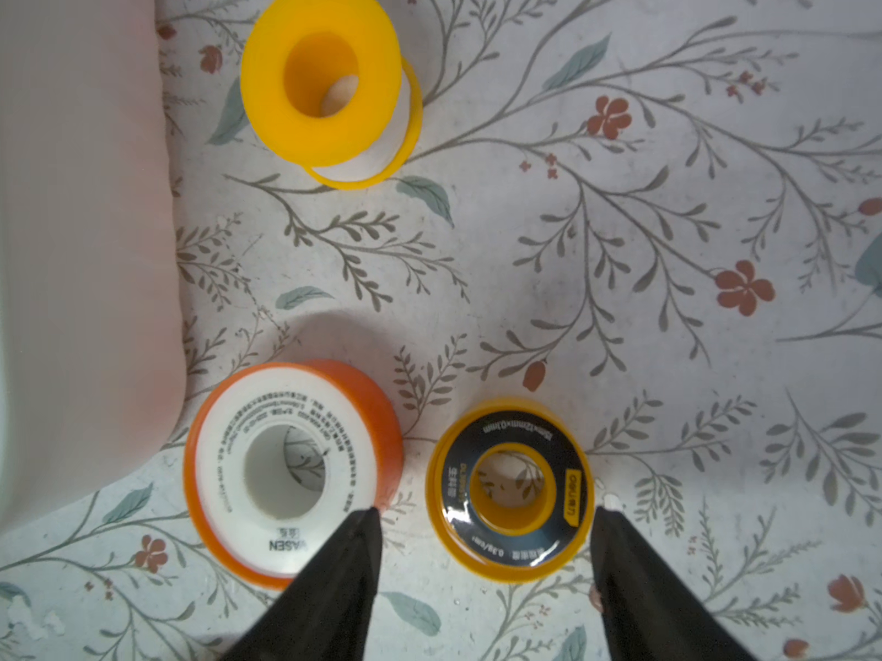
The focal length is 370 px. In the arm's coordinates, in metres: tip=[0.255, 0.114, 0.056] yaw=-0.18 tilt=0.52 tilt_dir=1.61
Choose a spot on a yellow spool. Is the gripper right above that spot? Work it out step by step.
Yellow spool: at (487, 533)
Where the gripper would land: (502, 469)
Offset right in the picture ≈ -0.003 m
Offset up in the picture ≈ -0.016 m
Picture right, in the arm's axes = (cos(yaw), sin(yaw)) = (cos(-0.18), sin(-0.18)) = (0.984, -0.179)
Picture up, in the arm's axes = (-sin(yaw), cos(yaw)) = (0.179, 0.984)
Move = offset right * picture right + offset up * picture up = -0.003 * (0.984, -0.179) + (-0.016) * (0.179, 0.984) = (-0.006, -0.015) m
New position = tip + move = (0.255, 0.114) + (-0.006, -0.015) = (0.249, 0.099) m
Distance to move = sqrt((-0.006)^2 + (-0.015)^2) = 0.016 m
Lined up (within 0.02 m)? 0.016 < 0.02, so yes
